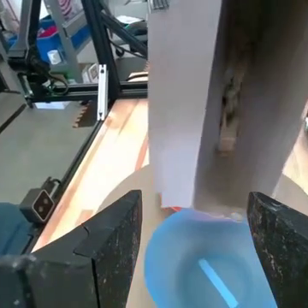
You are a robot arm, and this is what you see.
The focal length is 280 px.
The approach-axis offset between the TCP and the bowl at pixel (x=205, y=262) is twenty-three centimetres.
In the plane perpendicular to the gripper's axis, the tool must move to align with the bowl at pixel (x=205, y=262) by four centimetres right and twenty-three centimetres down.
